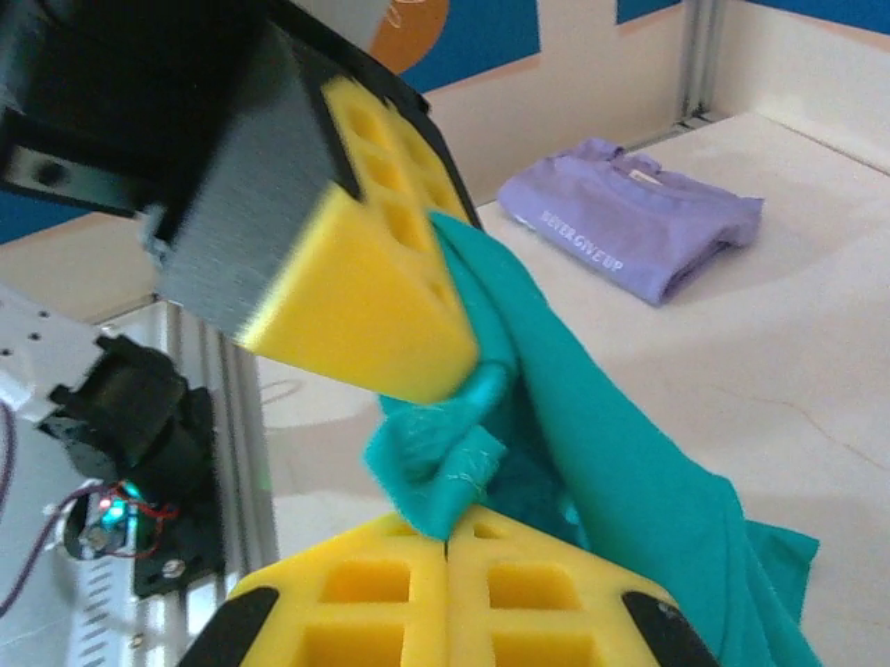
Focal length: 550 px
For my lab report, what is the width of the lavender folded garment in meters? Number only.
0.237

Camera distance of the lavender folded garment in meters? Number only.
0.547

